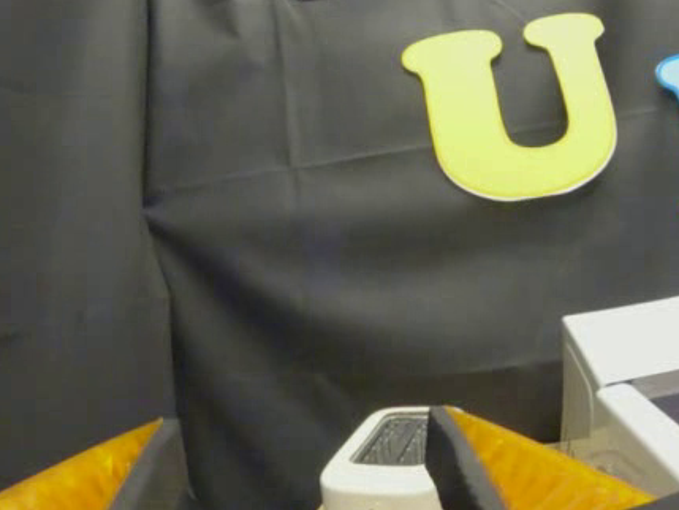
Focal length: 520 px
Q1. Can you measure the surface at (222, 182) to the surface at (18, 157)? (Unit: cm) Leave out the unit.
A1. 35.9

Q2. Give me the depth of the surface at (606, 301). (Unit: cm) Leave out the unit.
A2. 73.7

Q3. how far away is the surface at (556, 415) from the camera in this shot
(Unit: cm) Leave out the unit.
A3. 76.0

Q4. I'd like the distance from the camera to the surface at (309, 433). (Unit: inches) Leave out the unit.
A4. 34.3

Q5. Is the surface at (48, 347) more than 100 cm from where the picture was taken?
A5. no

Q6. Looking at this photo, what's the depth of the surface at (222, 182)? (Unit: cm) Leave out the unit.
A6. 86.0

